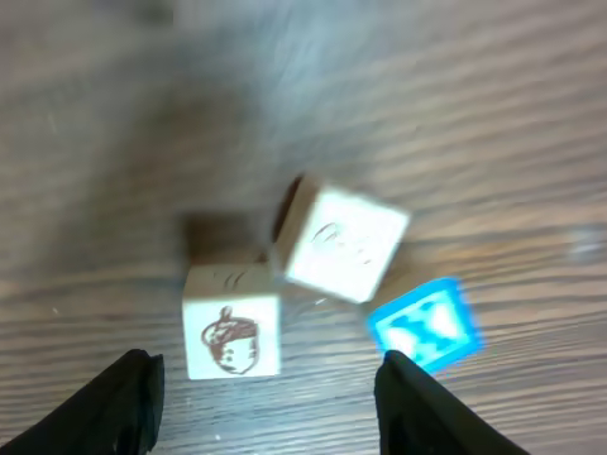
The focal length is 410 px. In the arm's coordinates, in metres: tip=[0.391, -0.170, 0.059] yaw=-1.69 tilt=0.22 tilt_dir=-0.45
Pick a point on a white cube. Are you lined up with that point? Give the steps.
White cube: at (230, 291)
Where the gripper would land: (244, 304)
Gap right in the picture ≈ -0.004 m
Gap up in the picture ≈ 0.002 m
Picture right, in the arm's axes = (cos(yaw), sin(yaw)) = (cos(-1.69), sin(-1.69)) = (-0.119, -0.993)
Picture up, in the arm's axes = (-sin(yaw), cos(yaw)) = (0.993, -0.119)
Move = gap right × picture right + gap up × picture up = -0.004 × (-0.119, -0.993) + 0.002 × (0.993, -0.119) = (0.002, 0.004) m
Target = tip + move = (0.391, -0.170) + (0.002, 0.004) = (0.393, -0.166) m
Distance to move = √(0.002² + 0.004²) = 0.004 m
Lined up (within 0.02 m)? 0.004 < 0.02, so yes
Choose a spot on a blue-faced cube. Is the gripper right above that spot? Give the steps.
Blue-faced cube: at (421, 326)
Where the gripper would land: (244, 304)
Gap right in the picture ≈ 0.058 m
Gap up in the picture ≈ -0.008 m
Picture right, in the arm's axes = (cos(yaw), sin(yaw)) = (cos(-1.69), sin(-1.69)) = (-0.119, -0.993)
Picture up, in the arm's axes = (-sin(yaw), cos(yaw)) = (0.993, -0.119)
Move = gap right × picture right + gap up × picture up = 0.058 × (-0.119, -0.993) + (-0.008) × (0.993, -0.119) = (-0.015, -0.057) m
Target = tip + move = (0.391, -0.170) + (-0.015, -0.057) = (0.376, -0.227) m
Distance to move = √((-0.015)² + (-0.057)²) = 0.059 m
Lined up (within 0.02 m)? 0.059 ≥ 0.02, so no
